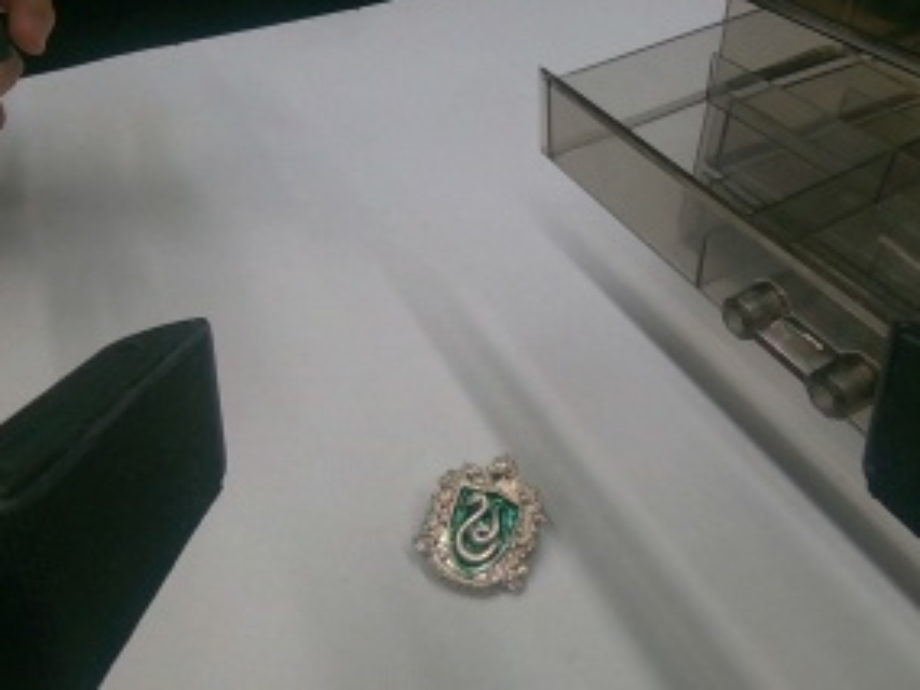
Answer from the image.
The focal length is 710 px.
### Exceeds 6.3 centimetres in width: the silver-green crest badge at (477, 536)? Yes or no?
No.

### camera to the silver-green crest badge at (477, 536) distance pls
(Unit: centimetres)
19.8 centimetres.

